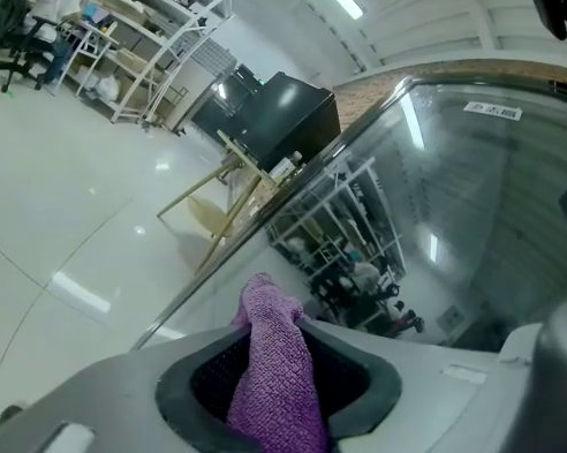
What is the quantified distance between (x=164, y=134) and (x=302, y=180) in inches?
128.05

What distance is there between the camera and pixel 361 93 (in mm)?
1462

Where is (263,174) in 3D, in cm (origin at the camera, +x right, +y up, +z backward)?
(-9.0, 23.7, -77.0)

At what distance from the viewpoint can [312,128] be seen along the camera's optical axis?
0.763 m

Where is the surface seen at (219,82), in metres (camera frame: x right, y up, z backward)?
(-1.236, 2.923, -2.792)

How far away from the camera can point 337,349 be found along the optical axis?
0.066m

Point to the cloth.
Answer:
[278, 387]

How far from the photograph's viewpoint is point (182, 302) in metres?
0.295

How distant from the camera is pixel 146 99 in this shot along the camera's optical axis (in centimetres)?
161.8

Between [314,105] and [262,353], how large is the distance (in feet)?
2.876

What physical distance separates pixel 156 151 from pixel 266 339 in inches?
95.10

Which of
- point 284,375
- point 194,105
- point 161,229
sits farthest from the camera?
point 194,105

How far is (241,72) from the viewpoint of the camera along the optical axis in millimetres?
2809

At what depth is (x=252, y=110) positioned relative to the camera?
0.824 metres

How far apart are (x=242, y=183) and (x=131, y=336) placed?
2241 millimetres

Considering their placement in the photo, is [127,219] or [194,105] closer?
[127,219]

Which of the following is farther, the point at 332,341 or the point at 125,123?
the point at 125,123

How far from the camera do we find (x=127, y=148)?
1.255 m
